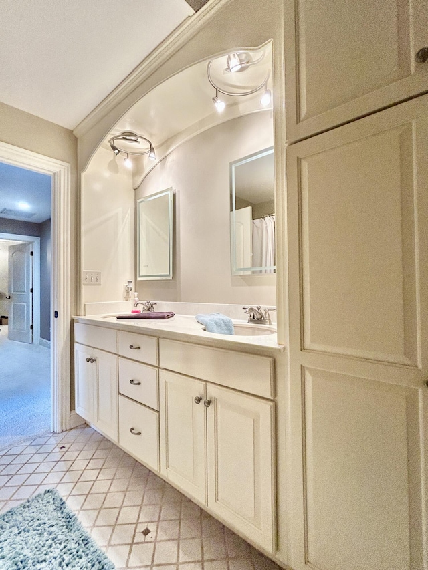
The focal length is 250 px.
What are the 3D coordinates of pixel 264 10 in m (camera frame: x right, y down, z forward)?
(0.21, -1.14, 1.05)

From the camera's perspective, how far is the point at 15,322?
560 centimetres

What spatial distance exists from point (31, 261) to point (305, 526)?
620cm

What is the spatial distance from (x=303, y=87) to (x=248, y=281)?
42.8 inches

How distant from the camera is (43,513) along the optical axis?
126cm

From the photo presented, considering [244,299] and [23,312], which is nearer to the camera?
[244,299]

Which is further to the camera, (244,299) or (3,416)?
(3,416)

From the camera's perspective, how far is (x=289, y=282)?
0.92 metres

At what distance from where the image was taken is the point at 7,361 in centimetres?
393

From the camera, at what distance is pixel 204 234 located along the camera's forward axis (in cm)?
197

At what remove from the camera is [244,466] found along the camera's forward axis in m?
1.02

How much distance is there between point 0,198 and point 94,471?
419cm

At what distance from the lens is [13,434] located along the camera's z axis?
1992 millimetres

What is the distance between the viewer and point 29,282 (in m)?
5.30

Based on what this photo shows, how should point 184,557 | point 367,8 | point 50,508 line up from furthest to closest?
point 50,508 → point 184,557 → point 367,8

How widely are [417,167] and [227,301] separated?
1.32 m

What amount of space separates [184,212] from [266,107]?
0.92m

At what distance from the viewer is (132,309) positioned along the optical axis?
7.59 ft

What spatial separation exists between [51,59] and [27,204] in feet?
10.9

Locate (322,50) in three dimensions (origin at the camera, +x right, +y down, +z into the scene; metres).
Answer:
(0.36, -0.77, 0.83)

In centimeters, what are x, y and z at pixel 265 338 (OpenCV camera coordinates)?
(23, 24, 112)

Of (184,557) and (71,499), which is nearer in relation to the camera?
(184,557)

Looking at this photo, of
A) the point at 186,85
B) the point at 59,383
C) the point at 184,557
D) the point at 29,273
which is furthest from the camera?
the point at 29,273
